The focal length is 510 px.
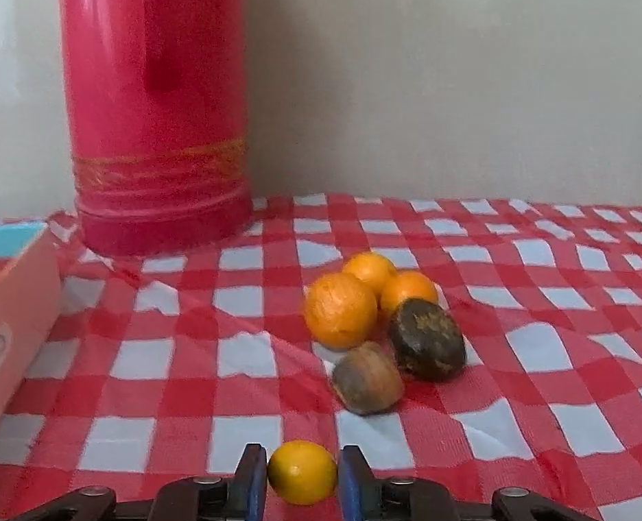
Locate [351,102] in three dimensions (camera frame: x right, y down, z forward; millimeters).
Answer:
(30, -153, 478)

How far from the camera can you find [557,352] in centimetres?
25.6

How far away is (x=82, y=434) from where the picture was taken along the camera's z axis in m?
0.20

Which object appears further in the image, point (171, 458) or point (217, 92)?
point (217, 92)

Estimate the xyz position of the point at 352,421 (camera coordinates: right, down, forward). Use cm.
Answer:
(1.4, 6.8, 21.1)

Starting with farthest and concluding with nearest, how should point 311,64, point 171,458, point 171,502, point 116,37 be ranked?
point 311,64 > point 116,37 > point 171,458 > point 171,502

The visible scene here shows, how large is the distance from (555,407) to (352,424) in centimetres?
9.9

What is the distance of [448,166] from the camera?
51.0 centimetres

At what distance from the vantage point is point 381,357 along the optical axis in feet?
0.69

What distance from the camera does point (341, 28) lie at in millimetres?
450

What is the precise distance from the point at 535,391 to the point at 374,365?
0.09m

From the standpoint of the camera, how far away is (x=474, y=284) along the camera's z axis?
332 mm

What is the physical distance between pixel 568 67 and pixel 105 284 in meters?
0.49

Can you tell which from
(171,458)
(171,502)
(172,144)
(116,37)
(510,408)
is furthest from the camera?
(172,144)

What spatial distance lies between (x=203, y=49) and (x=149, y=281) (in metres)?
0.16

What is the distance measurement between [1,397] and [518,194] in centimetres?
50.6

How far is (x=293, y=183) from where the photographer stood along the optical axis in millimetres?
503

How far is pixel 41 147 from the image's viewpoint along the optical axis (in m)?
0.46

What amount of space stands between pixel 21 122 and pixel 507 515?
1.759 feet

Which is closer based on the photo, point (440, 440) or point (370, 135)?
point (440, 440)

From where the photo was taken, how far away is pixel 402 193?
0.52 metres

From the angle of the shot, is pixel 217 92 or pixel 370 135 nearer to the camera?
pixel 217 92

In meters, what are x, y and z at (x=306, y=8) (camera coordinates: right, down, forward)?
(-0.011, -0.237, 0.440)
